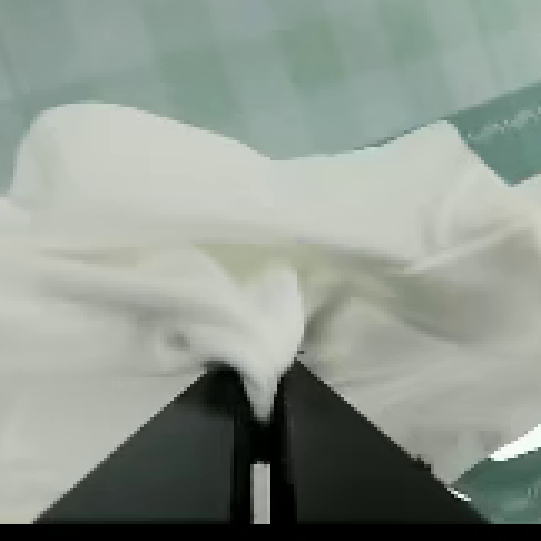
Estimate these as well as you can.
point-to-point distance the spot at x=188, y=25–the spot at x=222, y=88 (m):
0.037
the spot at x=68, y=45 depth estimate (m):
0.395
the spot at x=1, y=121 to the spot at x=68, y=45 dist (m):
0.052
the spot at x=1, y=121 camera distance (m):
0.378
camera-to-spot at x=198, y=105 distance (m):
0.427
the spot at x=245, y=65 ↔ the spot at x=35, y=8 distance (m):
0.114
